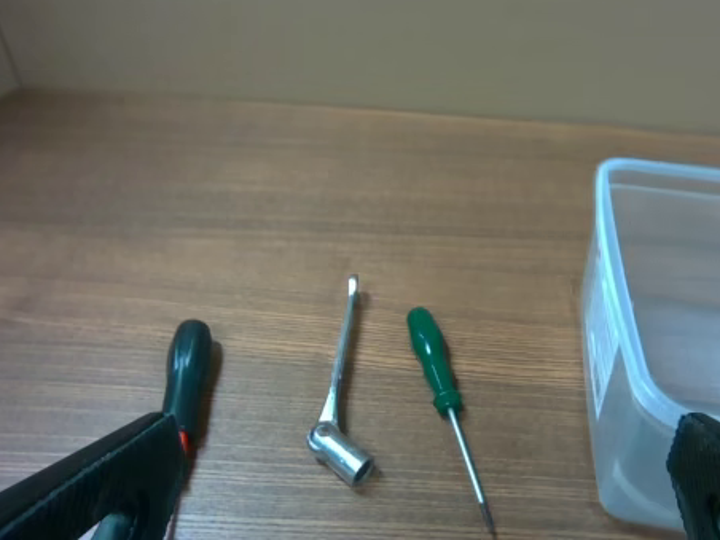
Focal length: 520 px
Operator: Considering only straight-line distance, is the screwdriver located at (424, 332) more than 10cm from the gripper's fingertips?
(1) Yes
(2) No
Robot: (1)
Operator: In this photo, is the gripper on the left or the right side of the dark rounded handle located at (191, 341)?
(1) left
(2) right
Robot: (2)
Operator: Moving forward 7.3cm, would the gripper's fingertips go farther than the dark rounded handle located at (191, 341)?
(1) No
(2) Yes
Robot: (1)
